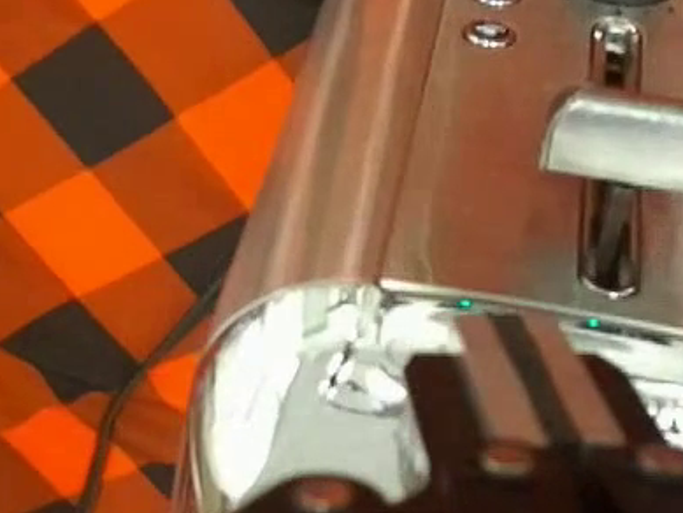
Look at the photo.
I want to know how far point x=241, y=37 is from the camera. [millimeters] I'd say 415 mm.
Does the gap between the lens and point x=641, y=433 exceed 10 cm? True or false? true
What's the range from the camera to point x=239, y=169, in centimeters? Point x=239, y=169 sits about 44 cm away.
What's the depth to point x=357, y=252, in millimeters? Maybe 264 mm.
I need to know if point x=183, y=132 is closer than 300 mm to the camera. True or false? false
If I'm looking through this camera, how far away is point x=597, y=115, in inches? Point x=597, y=115 sits about 10 in away.
